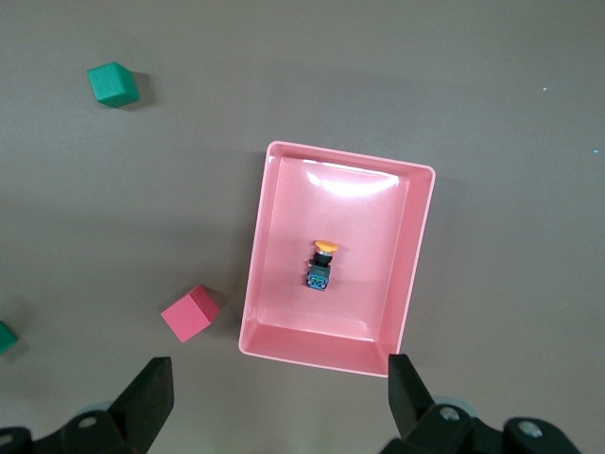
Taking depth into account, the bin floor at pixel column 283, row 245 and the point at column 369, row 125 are 24.7 cm apart.
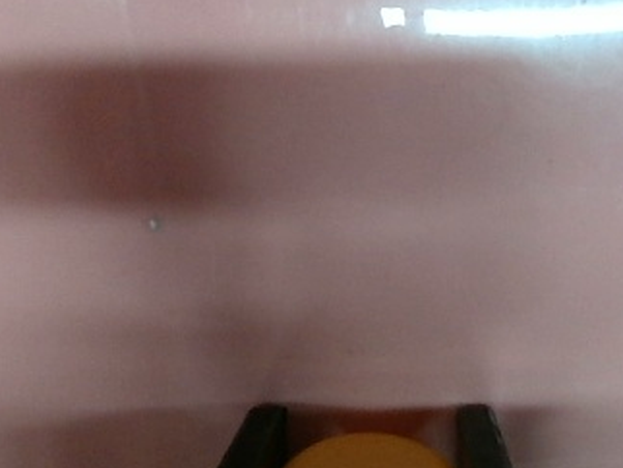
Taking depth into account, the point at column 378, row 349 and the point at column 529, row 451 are 4.0 cm apart.
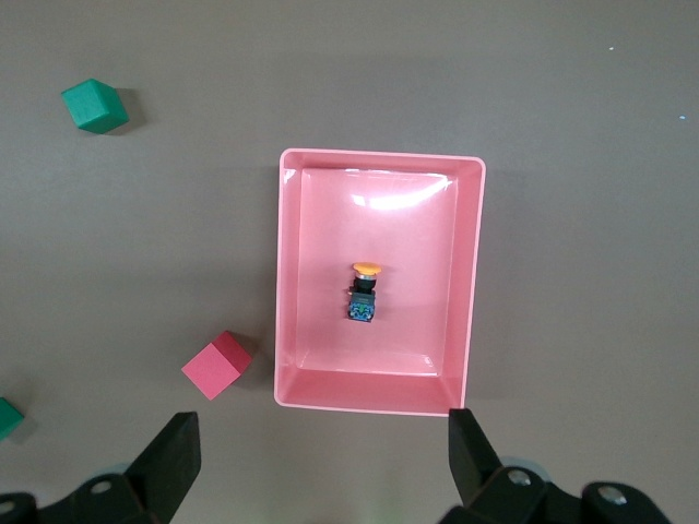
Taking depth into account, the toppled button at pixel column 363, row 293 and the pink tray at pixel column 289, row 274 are 10.2 cm apart.
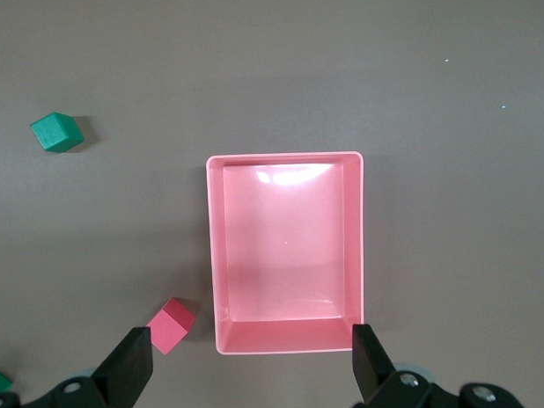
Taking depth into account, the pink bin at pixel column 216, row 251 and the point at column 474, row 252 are 47.8 cm apart.
